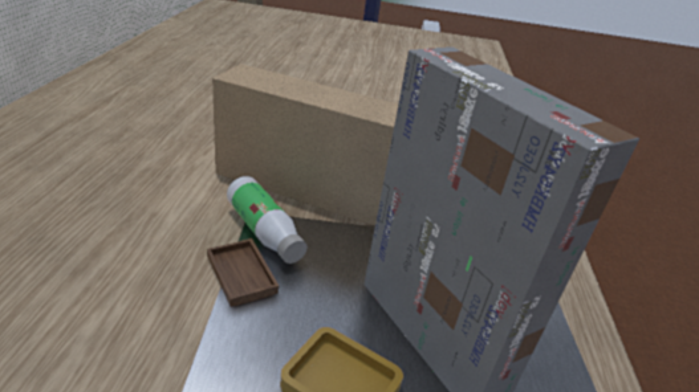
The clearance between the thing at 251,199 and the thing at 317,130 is 3 cm.
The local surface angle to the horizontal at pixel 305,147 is 90 degrees.
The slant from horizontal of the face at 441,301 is 90 degrees.
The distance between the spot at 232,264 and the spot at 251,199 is 8 cm.
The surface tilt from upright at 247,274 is 90 degrees.
